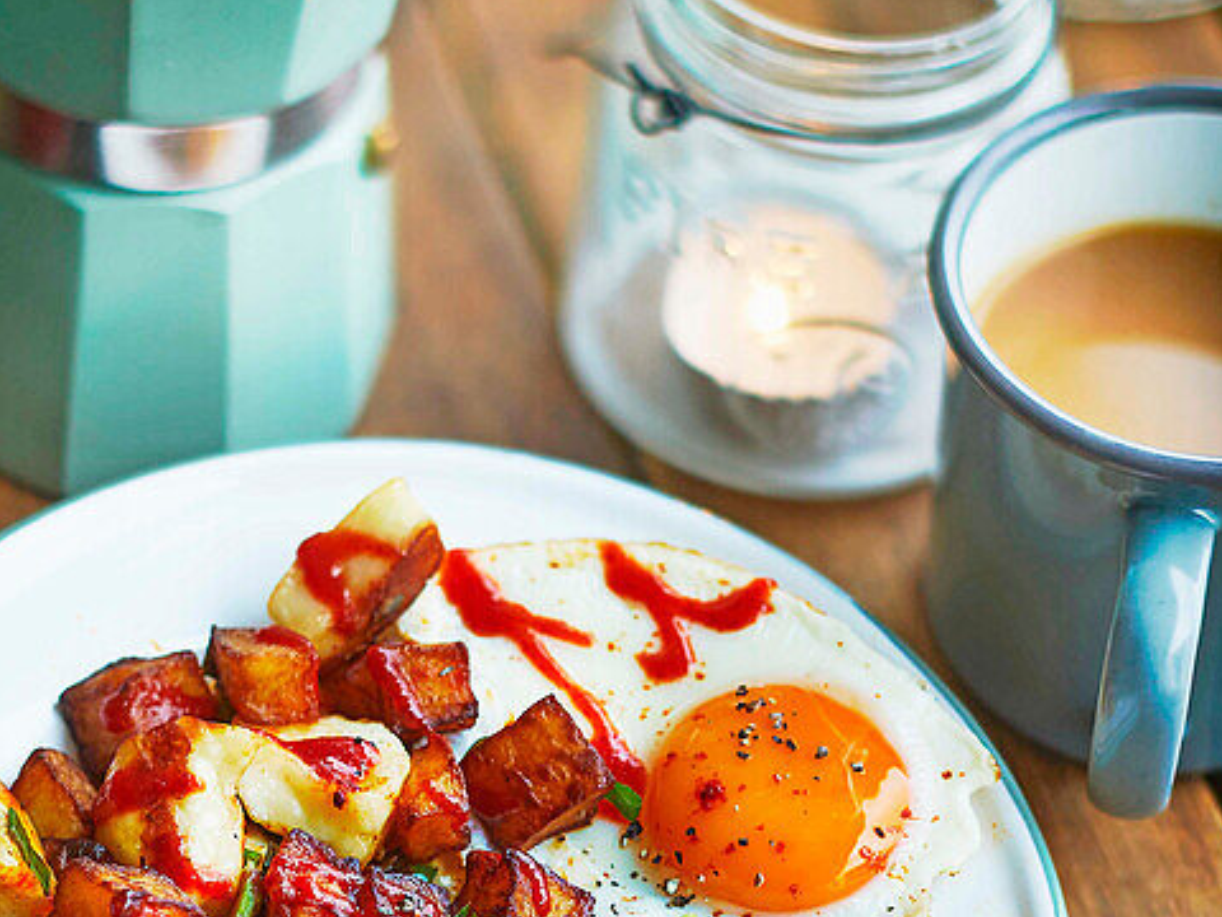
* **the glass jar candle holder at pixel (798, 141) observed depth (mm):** 677
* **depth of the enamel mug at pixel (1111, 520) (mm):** 625
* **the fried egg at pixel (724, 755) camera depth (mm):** 626
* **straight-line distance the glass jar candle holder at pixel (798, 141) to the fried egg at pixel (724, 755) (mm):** 126
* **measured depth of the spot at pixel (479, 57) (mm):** 794
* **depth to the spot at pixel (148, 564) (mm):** 653
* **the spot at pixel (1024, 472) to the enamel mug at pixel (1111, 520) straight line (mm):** 19
